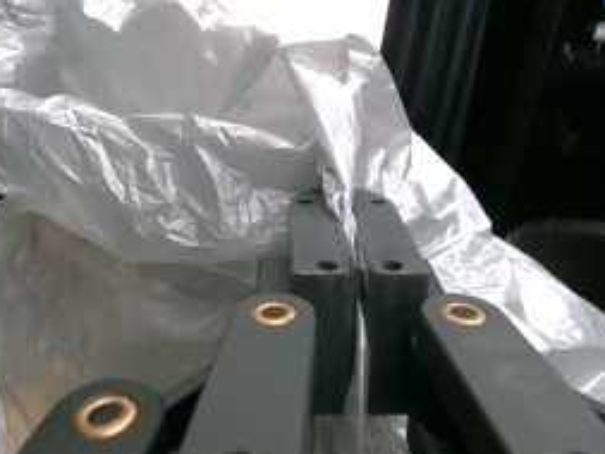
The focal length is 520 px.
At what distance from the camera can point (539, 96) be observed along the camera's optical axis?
4.975 ft

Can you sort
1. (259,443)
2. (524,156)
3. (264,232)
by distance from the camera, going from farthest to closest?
(524,156)
(264,232)
(259,443)

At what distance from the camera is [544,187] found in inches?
64.77

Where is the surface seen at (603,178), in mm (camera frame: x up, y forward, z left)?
(138, 1470, -843)

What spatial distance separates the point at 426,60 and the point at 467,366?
2.513m

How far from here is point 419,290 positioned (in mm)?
81

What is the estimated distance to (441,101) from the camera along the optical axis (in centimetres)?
248.5

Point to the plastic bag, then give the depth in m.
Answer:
(139, 144), 0.124 m

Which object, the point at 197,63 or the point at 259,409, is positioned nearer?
the point at 259,409

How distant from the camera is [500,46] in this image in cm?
151.4

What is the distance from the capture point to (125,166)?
0.122 meters

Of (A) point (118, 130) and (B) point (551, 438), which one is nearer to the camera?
(B) point (551, 438)

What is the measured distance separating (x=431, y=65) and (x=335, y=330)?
2.520 m

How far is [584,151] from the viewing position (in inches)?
59.93

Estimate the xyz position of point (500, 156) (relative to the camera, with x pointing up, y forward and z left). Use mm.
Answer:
(218, 1606, -609)

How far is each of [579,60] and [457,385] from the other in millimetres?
1641

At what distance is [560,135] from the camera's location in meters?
1.585

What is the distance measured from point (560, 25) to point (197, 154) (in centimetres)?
160.8
